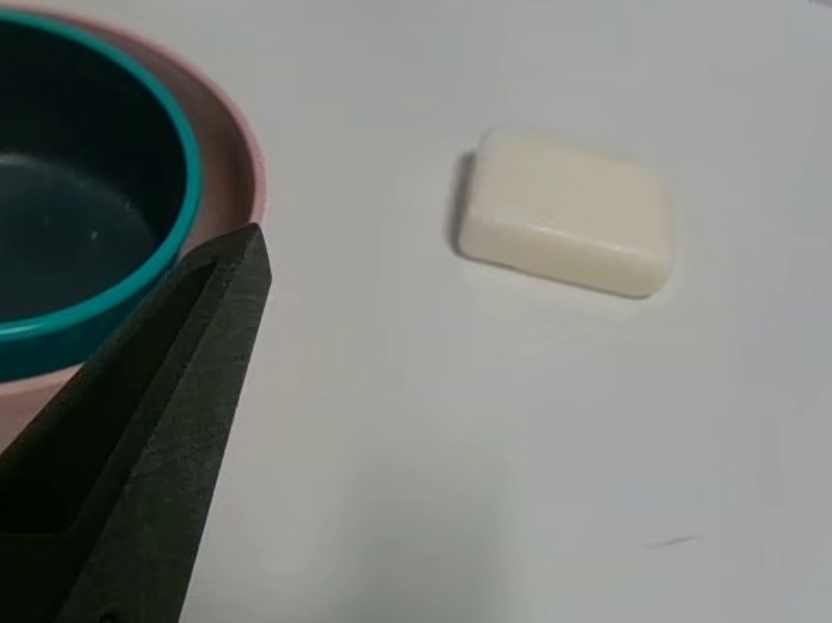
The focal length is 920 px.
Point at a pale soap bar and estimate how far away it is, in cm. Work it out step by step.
Pixel: (566, 217)
Opposite edges: (469, 187), (670, 237)
Size in pixels = √((670 - 469)² + (237 - 187)²) = 207 px
Physical size ≈ 8.3 cm
Depth = focal length · physical size / size in pixels = 920 · 8.3 / 207 = 36.9 cm
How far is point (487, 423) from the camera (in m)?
0.328
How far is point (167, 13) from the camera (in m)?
0.415
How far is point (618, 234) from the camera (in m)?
0.364
